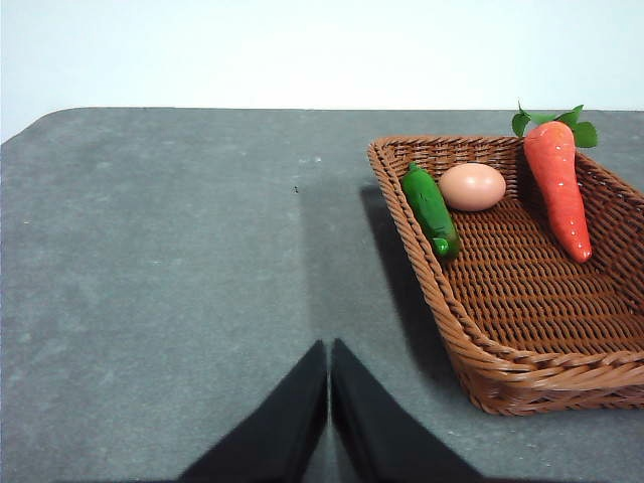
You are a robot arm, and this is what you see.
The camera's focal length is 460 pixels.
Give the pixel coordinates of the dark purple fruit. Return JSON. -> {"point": null}
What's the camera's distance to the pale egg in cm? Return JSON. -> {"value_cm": 42.9}
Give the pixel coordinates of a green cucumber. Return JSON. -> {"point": [432, 210]}
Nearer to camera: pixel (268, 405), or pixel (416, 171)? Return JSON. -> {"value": "pixel (268, 405)"}
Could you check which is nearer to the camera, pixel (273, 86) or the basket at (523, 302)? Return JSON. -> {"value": "basket at (523, 302)"}
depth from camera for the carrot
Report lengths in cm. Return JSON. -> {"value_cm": 40.5}
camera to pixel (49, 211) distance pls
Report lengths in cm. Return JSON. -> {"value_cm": 44.3}
